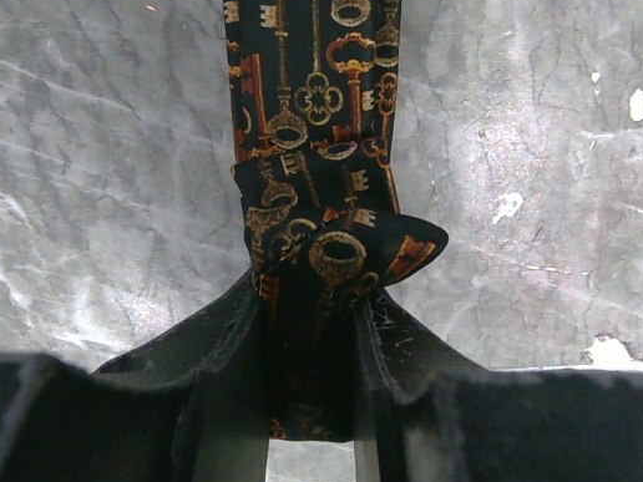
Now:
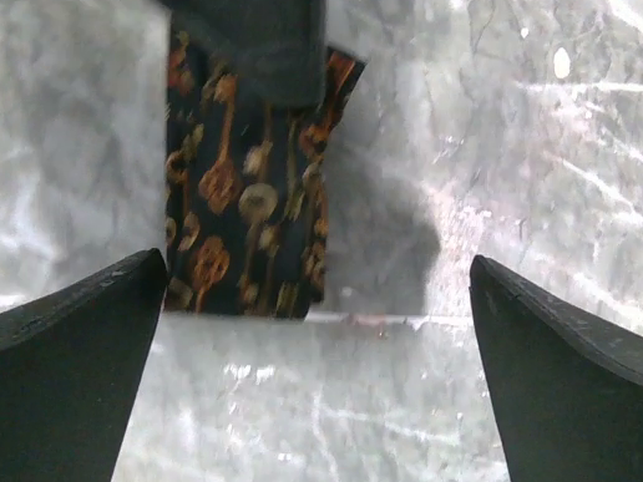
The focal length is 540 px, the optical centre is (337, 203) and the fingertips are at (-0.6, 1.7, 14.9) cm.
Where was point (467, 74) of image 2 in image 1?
[529, 130]
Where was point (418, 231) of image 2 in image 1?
[478, 292]
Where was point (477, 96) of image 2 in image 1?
[541, 152]
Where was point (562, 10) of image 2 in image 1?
[641, 45]
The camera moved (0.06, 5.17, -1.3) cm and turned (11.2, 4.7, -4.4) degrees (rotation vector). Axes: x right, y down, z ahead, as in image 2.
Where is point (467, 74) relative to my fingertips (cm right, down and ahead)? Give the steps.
In image 1: (529, 130)
Lens distortion: small
Corrected for the turn = (529, 130) rotated by (-11.2, -4.7, 4.4) degrees = (480, 249)
Disparity in y = 249 − 74 = 175 px
Pixels from centre = 249 − 203 = 46 px
Depth = (focal length × move down − pixels from centre × move ahead) ÷ disparity = (540 × 5.17 − 46 × (-1.3)) ÷ 175 = (2791.8 − (-59.8)) ÷ 175 = 2851.6 ÷ 175 = 16.3 cm
Right of the camera = (x − centre x) × depth ÷ focal length = (467 − 337) × 16.3 ÷ 540 = 3.9 cm
Down from the camera = (y − centre y) × depth ÷ focal length = (74 − 203) × 16.3 ÷ 540 = -3.9 cm
Offset = (right, down, depth) − fingertips = (3.9, -3.9, 16.3) − (-0.6, 1.7, 14.9) = (4.5, -5.6, 1.4) cm
Between the fingers? no
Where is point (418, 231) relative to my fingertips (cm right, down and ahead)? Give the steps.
In image 1: (478, 292)
Lens distortion: small
Corrected for the turn = (478, 292) rotated by (-11.2, -4.7, 4.4) degrees = (426, 412)
Disparity in y = 412 − 231 = 181 px
Pixels from centre = 412 − 203 = 209 px
Depth = (focal length × move down − pixels from centre × move ahead) ÷ disparity = (540 × 5.17 − 209 × (-1.3)) ÷ 181 = (2791.8 − (-271.7)) ÷ 181 = 3063.5 ÷ 181 = 16.9 cm
Right of the camera = (x − centre x) × depth ÷ focal length = (418 − 337) × 16.9 ÷ 540 = 2.5 cm
Down from the camera = (y − centre y) × depth ÷ focal length = (231 − 203) × 16.9 ÷ 540 = 0.9 cm
Offset = (right, down, depth) − fingertips = (2.5, 0.9, 16.9) − (-0.6, 1.7, 14.9) = (3.1, -0.8, 2.0) cm
Between the fingers? no
